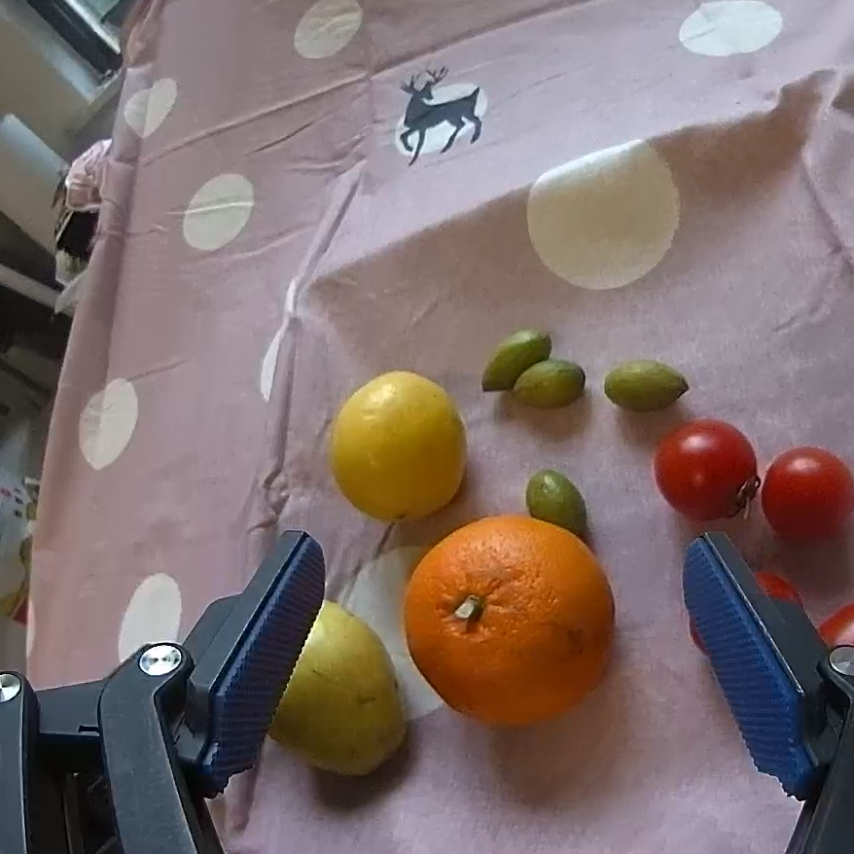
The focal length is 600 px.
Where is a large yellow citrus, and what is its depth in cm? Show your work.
Pixel: (397, 438)
Opposite edges: (397, 372), (397, 519)
Apparent span = 519 − 372 = 147 px
Physical span ≈ 5.4 cm
Distance from the camera = focal length × physical span ÷ apparent span = 600 × 5.4 ÷ 147 = 22.0 cm
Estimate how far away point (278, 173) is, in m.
0.42
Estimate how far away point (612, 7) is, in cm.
35.6
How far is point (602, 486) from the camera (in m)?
0.21
